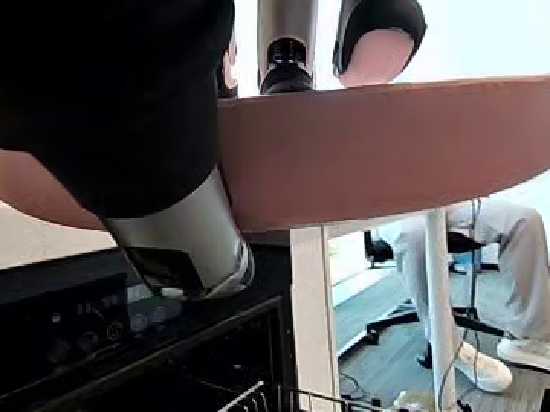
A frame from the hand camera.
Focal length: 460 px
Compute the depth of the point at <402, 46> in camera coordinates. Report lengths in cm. 13.6cm, roughly.
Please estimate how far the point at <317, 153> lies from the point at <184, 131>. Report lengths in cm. Approximately 3.5cm.
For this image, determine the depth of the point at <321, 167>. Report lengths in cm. Somewhere near 9.6cm.
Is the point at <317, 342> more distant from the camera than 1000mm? nope
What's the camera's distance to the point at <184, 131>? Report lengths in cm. The camera is 6.6cm from the point at <184, 131>.
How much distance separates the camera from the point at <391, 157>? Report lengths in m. Roughly 0.098m from the viewpoint.
